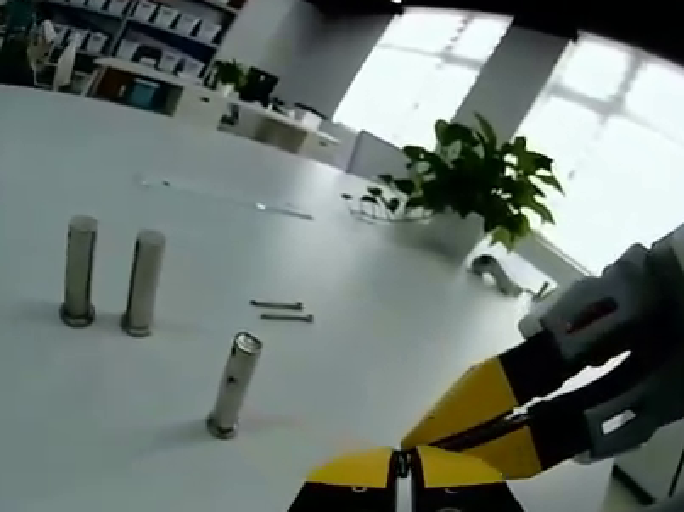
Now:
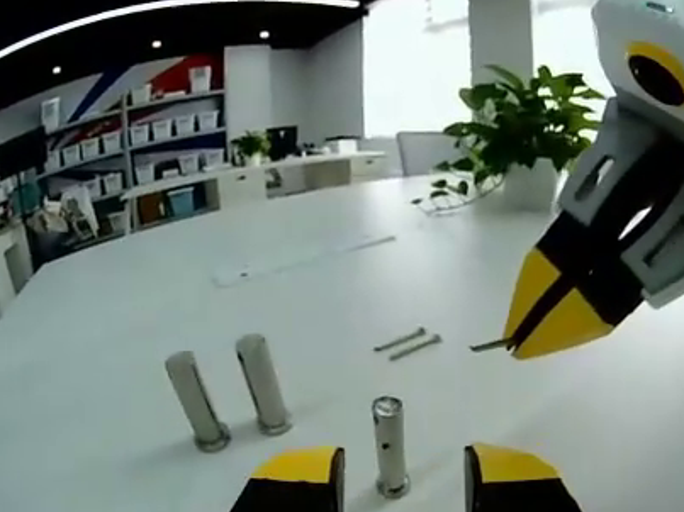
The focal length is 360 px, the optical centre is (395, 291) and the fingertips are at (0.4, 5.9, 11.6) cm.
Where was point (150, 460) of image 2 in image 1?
[15, 310]
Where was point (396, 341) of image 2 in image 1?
[273, 304]
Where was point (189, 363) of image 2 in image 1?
[91, 230]
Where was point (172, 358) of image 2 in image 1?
[77, 219]
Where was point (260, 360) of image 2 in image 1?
[153, 259]
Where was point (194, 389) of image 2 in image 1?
[84, 258]
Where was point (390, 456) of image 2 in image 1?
[232, 392]
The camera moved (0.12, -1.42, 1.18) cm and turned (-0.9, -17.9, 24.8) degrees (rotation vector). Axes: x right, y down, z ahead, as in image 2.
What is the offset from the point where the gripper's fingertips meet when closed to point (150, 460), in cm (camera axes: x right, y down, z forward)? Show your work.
In image 1: (15, 310)
Lens distortion: too large to triangulate
Depth ≈ 17.5 cm
Right of the camera ≈ -16.0 cm
Down from the camera ≈ 11.0 cm
Offset = (right, down, depth) - fingertips = (-16.0, 11.0, 17.5) - (0.4, 5.9, 11.6) = (-16.4, 5.1, 5.9) cm
Is that point where the fingertips would close? no
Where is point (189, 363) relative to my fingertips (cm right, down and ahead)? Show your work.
In image 1: (91, 230)
Lens distortion: too large to triangulate
Depth ≈ 17.5 cm
Right of the camera ≈ -11.5 cm
Down from the camera ≈ 4.0 cm
Offset = (right, down, depth) - fingertips = (-11.5, 4.0, 17.5) - (0.4, 5.9, 11.6) = (-11.9, -1.9, 5.9) cm
Is that point where the fingertips would close? no
